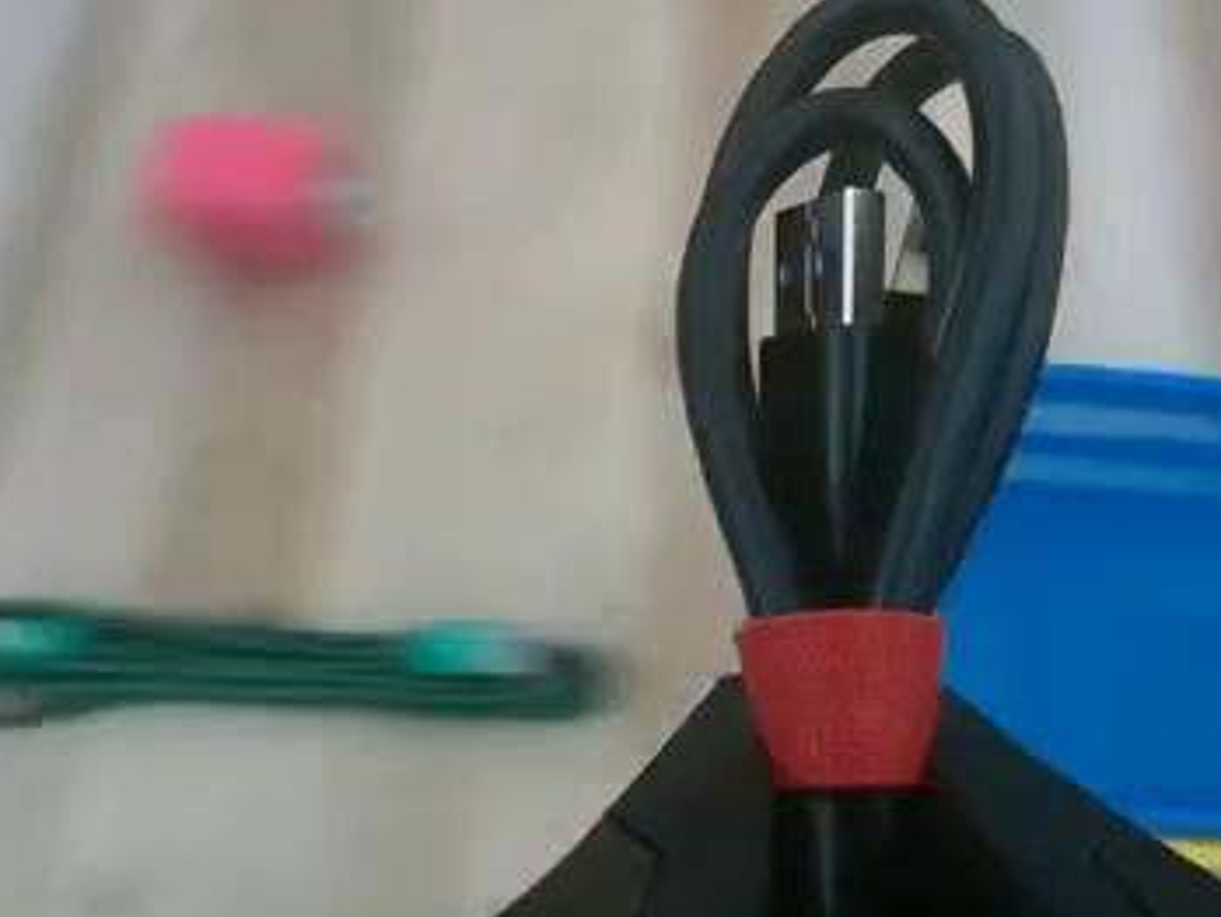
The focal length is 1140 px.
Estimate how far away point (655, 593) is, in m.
0.313
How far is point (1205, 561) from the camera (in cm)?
33.0
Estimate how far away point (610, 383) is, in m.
0.333
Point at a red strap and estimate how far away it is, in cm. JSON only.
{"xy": [841, 663], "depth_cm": 8.4}
